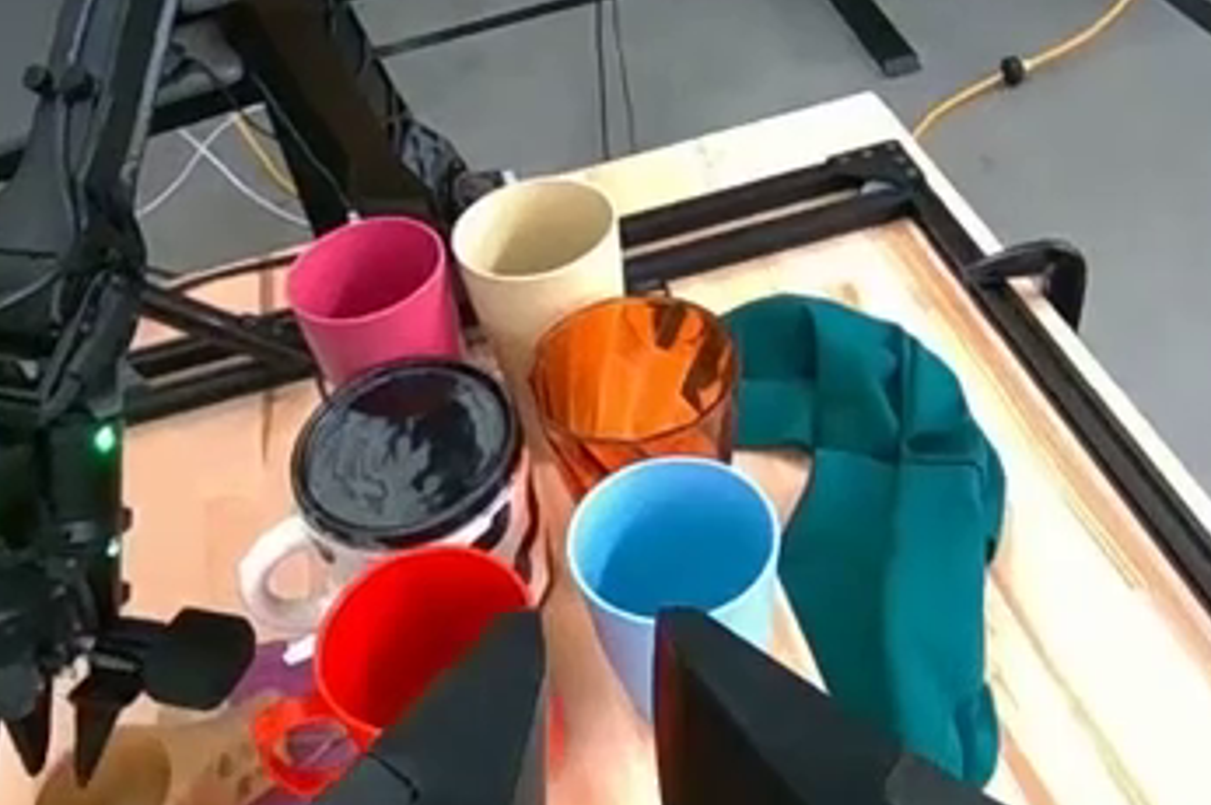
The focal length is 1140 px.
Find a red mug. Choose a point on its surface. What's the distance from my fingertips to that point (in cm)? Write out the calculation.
Where the fingertips would meet: pixel (610, 652), depth ≈ 10.9 cm
Red mug: pixel (421, 603), depth ≈ 46.2 cm
Forward = object depth - fingertip depth = 46.2 - 10.9 = 35.3 cm
Right of the fingertips ≈ -4.3 cm
Down from the fingertips ≈ 4.0 cm
Total distance = sqrt(forward^2 + right^2 + down^2) = sqrt(35.3^2 + (-4.3)^2 + 4.0^2) = 35.8 cm
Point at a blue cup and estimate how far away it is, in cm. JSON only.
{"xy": [670, 540], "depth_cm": 45.0}
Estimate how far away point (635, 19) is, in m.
2.93
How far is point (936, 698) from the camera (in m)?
0.58
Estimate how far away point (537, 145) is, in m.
2.62
